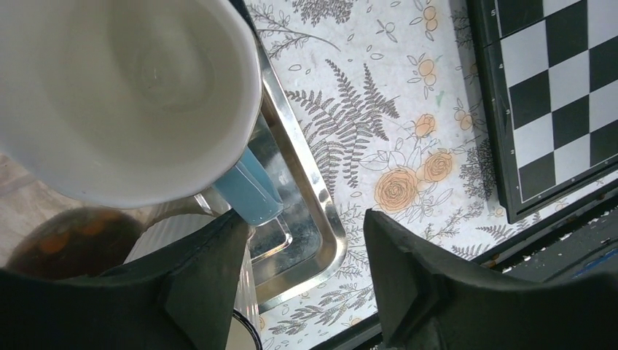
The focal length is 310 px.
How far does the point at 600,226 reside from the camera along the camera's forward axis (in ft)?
1.104

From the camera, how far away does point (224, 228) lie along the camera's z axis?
0.368ft

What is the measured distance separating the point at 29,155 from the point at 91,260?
0.163 metres

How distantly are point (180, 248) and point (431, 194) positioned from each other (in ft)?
0.760

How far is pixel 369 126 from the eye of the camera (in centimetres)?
23.9

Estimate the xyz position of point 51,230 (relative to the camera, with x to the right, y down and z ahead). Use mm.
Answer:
(-176, 35, 210)

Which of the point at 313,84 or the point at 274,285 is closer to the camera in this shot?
the point at 313,84

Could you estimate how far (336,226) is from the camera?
257mm

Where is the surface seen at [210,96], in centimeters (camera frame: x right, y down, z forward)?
(-3.4, -2.7, 10.4)

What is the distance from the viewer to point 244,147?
10.9 cm

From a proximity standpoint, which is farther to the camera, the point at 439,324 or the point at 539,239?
the point at 539,239

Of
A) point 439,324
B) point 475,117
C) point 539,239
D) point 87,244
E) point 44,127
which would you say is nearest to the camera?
point 439,324

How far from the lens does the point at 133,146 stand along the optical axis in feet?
0.347

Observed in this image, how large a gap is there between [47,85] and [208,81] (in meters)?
0.048

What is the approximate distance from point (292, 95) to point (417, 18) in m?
0.105

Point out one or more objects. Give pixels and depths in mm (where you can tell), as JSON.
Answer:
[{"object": "light blue mug", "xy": [124, 87]}, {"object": "metal tray", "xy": [295, 146], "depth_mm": 226}, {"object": "ribbed white mug", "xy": [157, 240]}]

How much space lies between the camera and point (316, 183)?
241mm

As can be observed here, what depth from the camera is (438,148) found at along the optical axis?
260 millimetres
